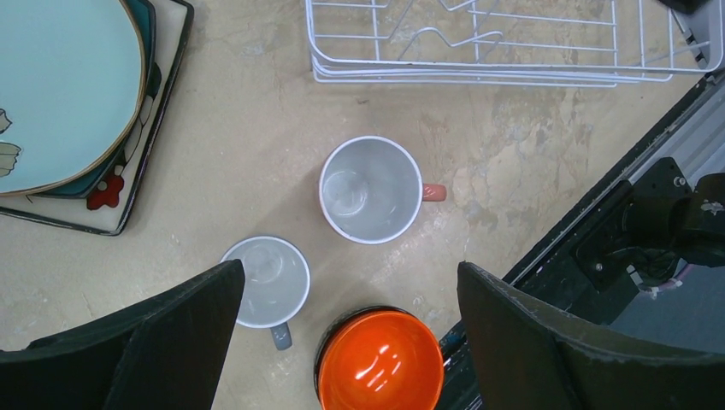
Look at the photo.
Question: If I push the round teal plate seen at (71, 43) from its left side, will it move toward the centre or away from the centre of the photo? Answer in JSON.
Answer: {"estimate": "toward the centre"}

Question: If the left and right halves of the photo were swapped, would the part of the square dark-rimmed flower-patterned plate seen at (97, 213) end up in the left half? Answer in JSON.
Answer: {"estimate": "no"}

